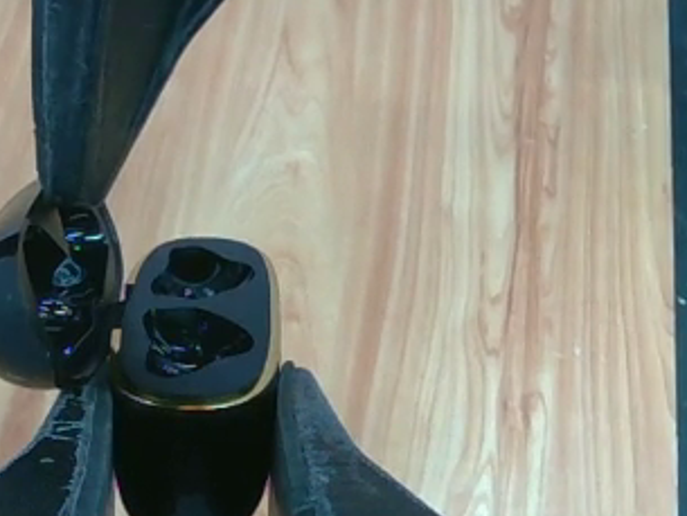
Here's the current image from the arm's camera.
What distance is the point at <566, 55> from the camera at (metres)? Roughly is fine.
Answer:
0.50
What distance is the point at <336, 454> from the camera at (metres)? Roughly is fine.
Answer:
0.11
What distance is the point at <483, 393> from the camera at (metres)? Roughly is fine.
Answer:
0.41
